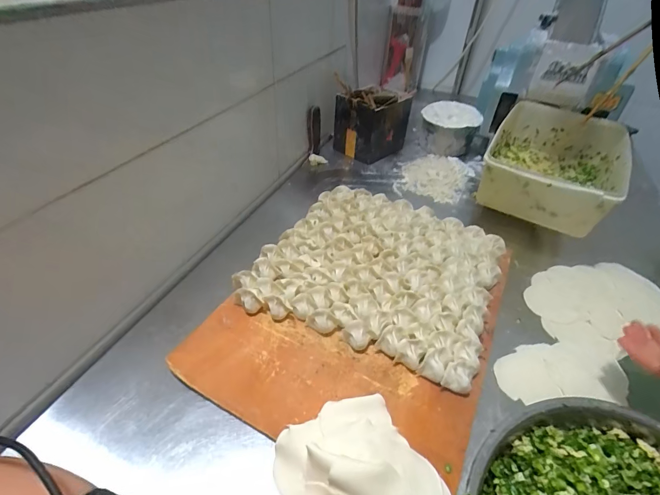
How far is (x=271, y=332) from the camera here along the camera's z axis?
1.613 ft

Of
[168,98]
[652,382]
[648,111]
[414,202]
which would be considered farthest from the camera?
[648,111]

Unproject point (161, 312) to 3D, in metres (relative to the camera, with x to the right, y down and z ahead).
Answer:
(-0.252, 0.097, 0.534)

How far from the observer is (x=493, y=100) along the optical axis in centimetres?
81.8

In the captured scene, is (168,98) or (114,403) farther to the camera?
(168,98)

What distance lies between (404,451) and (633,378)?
1.093 feet

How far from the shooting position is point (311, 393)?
0.428 m

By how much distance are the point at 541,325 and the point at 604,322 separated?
0.309ft

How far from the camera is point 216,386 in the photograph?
0.426 metres

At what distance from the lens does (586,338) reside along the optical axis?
50.8 cm

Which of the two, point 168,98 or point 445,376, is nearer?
point 445,376

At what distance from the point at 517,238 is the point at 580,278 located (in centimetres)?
18.6

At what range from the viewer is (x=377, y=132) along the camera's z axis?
84.3cm

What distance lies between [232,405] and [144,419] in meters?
0.101

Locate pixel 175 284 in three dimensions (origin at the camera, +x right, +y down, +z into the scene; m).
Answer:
(-0.245, 0.059, 0.568)

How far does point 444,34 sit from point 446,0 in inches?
3.86

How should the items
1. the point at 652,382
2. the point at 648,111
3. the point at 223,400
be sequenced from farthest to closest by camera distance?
the point at 648,111, the point at 652,382, the point at 223,400

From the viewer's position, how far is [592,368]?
0.468 m

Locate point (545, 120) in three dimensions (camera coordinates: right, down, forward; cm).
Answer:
(47.1, -27.7, 78.2)

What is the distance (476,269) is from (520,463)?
290 millimetres

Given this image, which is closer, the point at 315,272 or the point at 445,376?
the point at 445,376

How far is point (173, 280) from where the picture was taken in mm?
562

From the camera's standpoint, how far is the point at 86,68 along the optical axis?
58.7 centimetres
